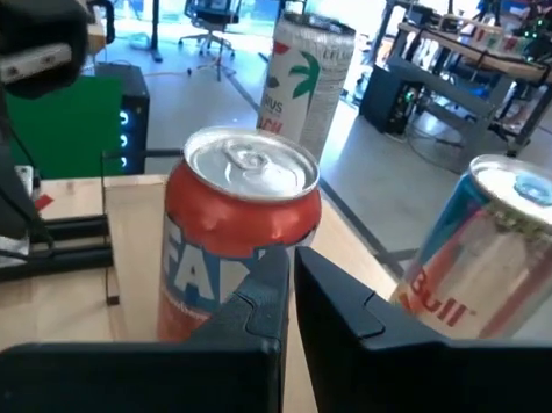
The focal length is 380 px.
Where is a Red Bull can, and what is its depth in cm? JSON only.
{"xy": [522, 226], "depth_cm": 13.0}
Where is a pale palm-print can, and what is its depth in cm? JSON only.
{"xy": [315, 41], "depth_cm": 24.0}
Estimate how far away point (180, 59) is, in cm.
386.3
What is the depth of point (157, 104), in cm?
289.2
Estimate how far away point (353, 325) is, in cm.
6.3
